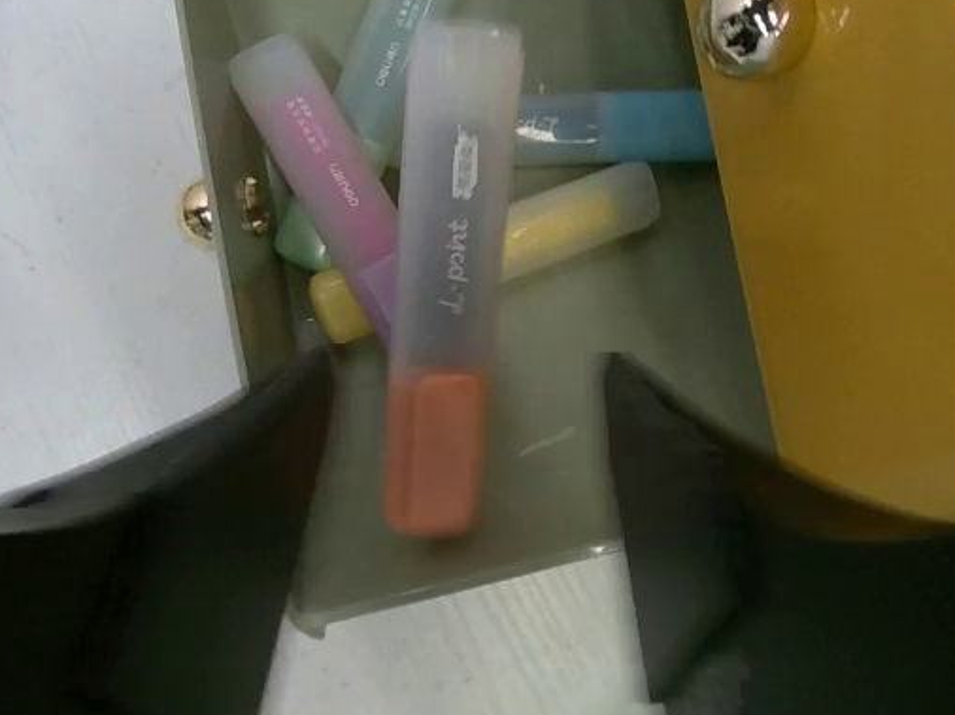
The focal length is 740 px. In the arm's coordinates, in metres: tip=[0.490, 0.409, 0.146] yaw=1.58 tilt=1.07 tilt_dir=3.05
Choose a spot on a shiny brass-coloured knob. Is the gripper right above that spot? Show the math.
Shiny brass-coloured knob: at (755, 17)
Spot straight below the gripper: (455, 373)
Offset right in the image ≈ 0.051 m
Offset up in the image ≈ 0.066 m
Image right, in the arm's axes = (cos(yaw), sin(yaw)) = (cos(1.58), sin(1.58)) = (-0.009, 1.000)
Image up, in the arm's axes = (-sin(yaw), cos(yaw)) = (-1.000, -0.009)
Move = offset right × image right + offset up × image up = 0.051 × (-0.009, 1.000) + 0.066 × (-1.000, -0.009) = (-0.066, 0.050) m
Target = tip + move = (0.490, 0.409) + (-0.066, 0.050) = (0.424, 0.459) m
Length of the move = √((-0.066)² + 0.050²) = 0.083 m
Lined up (within 0.02 m)? 0.083 ≥ 0.02, so no
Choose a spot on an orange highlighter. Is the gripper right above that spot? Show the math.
Orange highlighter: at (450, 257)
Spot straight below the gripper: (455, 373)
Offset right in the image ≈ -0.003 m
Offset up in the image ≈ 0.024 m
Image right, in the arm's axes = (cos(yaw), sin(yaw)) = (cos(1.58), sin(1.58)) = (-0.009, 1.000)
Image up, in the arm's axes = (-sin(yaw), cos(yaw)) = (-1.000, -0.009)
Move = offset right × image right + offset up × image up = -0.003 × (-0.009, 1.000) + 0.024 × (-1.000, -0.009) = (-0.024, -0.003) m
Target = tip + move = (0.490, 0.409) + (-0.024, -0.003) = (0.466, 0.406) m
Length of the move = √((-0.024)² + (-0.003)²) = 0.024 m
Lined up (within 0.02 m)? 0.024 ≥ 0.02, so no
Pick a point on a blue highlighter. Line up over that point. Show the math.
Blue highlighter: at (619, 121)
Spot straight below the gripper: (455, 373)
Offset right in the image ≈ 0.060 m
Offset up in the image ≈ 0.086 m
Image right, in the arm's axes = (cos(yaw), sin(yaw)) = (cos(1.58), sin(1.58)) = (-0.009, 1.000)
Image up, in the arm's axes = (-sin(yaw), cos(yaw)) = (-1.000, -0.009)
Move = offset right × image right + offset up × image up = 0.060 × (-0.009, 1.000) + 0.086 × (-1.000, -0.009) = (-0.087, 0.059) m
Target = tip + move = (0.490, 0.409) + (-0.087, 0.059) = (0.403, 0.468) m
Length of the move = √((-0.087)² + 0.059²) = 0.105 m
Lined up already (within 0.02 m)? 0.105 ≥ 0.02, so no
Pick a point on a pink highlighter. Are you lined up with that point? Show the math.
Pink highlighter: at (318, 144)
Spot straight below the gripper: (455, 373)
Offset right in the image ≈ -0.035 m
Offset up in the image ≈ 0.066 m
Image right, in the arm's axes = (cos(yaw), sin(yaw)) = (cos(1.58), sin(1.58)) = (-0.009, 1.000)
Image up, in the arm's axes = (-sin(yaw), cos(yaw)) = (-1.000, -0.009)
Move = offset right × image right + offset up × image up = -0.035 × (-0.009, 1.000) + 0.066 × (-1.000, -0.009) = (-0.066, -0.036) m
Target = tip + move = (0.490, 0.409) + (-0.066, -0.036) = (0.424, 0.373) m
Length of the move = √((-0.066)² + (-0.036)²) = 0.075 m
Lined up (within 0.02 m)? 0.075 ≥ 0.02, so no
